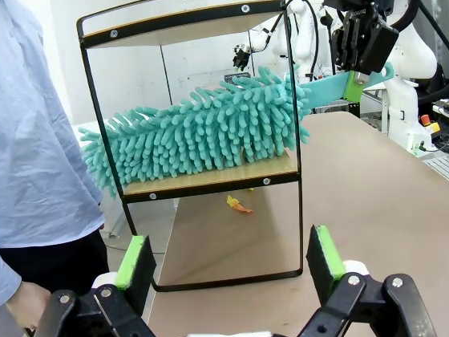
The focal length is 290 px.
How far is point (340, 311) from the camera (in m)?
0.079
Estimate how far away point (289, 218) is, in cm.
49.7
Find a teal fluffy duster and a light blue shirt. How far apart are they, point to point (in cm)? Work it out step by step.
Teal fluffy duster: at (231, 123), depth ~ 29.0 cm
Light blue shirt: at (24, 192), depth ~ 39.8 cm
Gap across the image ~ 33.6 cm
Depth gap = 39.8 - 29.0 = 10.8 cm
Total distance = sqrt(gap across the image**2 + depth gap**2) = sqrt(33.6**2 + 10.8**2) = 35.3 cm
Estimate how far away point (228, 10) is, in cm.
24.2
